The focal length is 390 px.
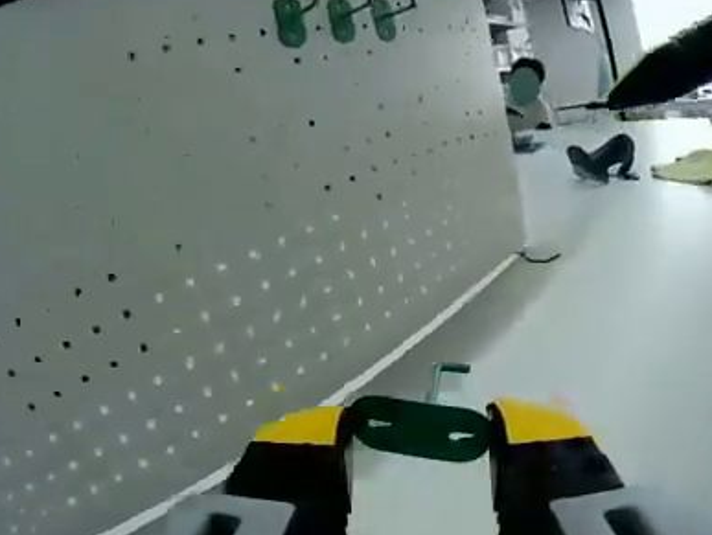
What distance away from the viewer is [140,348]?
0.233m

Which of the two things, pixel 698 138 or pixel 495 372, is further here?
pixel 698 138

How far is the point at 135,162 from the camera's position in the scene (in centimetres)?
21.5

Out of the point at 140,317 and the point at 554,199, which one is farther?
the point at 554,199

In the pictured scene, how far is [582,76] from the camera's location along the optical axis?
4.243 meters

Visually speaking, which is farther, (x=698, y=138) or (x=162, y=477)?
(x=698, y=138)

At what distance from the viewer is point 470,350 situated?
35.5 cm

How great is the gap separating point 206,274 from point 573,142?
1.404 metres

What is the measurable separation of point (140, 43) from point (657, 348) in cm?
45.8

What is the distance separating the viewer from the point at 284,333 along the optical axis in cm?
30.1

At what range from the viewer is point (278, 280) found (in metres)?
0.293

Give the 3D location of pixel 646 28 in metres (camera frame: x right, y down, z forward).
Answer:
(3.622, -2.994, 3.192)

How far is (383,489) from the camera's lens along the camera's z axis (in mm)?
237

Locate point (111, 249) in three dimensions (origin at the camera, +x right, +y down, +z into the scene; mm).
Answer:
(-158, -7, 214)

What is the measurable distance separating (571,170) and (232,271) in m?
0.901

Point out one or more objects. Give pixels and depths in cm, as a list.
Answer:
- free pegboard (183, 236): 24.4 cm
- white table (698, 326): 24.7 cm
- green hook assembly (418, 425): 11.6 cm

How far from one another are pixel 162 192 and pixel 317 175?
0.123 metres

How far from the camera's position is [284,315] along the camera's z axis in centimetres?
30.0
